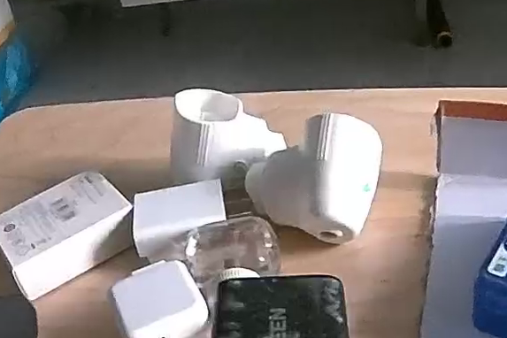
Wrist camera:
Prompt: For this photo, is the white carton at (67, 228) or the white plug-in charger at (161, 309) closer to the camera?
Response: white plug-in charger

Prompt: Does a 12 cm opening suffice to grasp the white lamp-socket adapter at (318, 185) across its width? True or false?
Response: true

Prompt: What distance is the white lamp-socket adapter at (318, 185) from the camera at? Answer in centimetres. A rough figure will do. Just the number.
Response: 32

